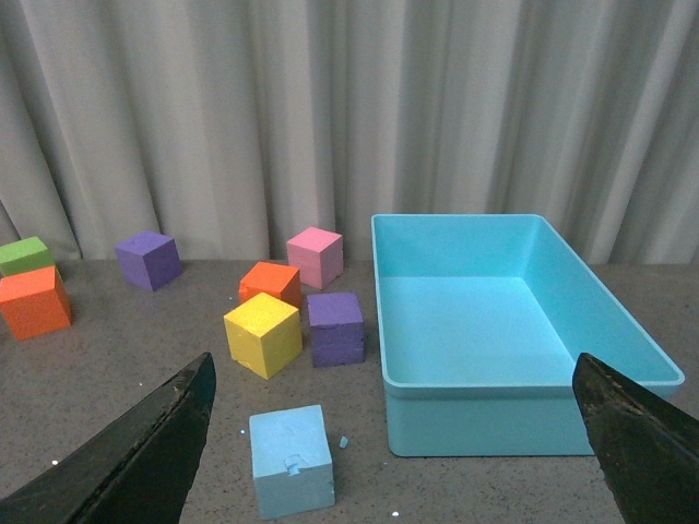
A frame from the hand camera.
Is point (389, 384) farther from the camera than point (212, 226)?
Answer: no
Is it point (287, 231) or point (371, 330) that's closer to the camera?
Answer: point (371, 330)
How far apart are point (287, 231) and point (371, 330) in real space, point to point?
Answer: about 0.25 meters
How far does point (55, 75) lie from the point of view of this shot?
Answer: about 0.54 meters
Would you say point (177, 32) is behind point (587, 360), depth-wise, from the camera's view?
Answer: yes
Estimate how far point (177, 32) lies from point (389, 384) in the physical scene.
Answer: about 0.50 meters
